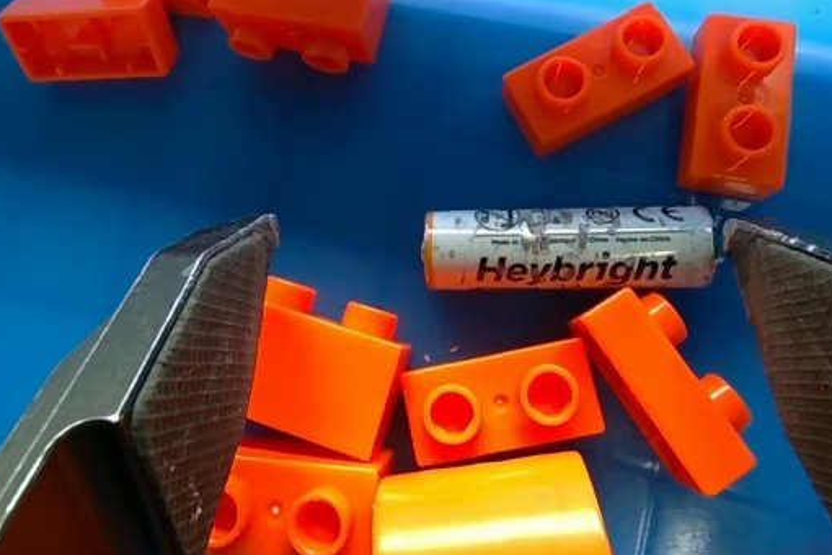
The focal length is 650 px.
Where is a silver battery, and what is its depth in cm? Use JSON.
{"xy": [571, 247], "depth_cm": 11.6}
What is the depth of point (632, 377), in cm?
10.7
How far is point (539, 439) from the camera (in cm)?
10.8
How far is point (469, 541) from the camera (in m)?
0.09
